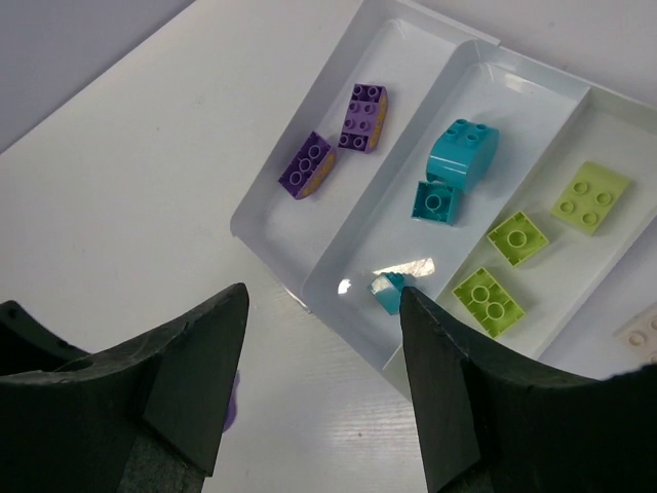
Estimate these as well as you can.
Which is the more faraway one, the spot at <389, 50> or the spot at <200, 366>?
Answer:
Looks like the spot at <389, 50>.
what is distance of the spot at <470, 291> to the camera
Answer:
It's roughly 31.1 centimeters from the lens.
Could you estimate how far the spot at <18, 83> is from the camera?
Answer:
Approximately 62.1 centimeters.
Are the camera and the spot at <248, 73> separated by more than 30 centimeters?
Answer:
yes
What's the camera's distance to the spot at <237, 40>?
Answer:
The depth is 48.6 centimeters.
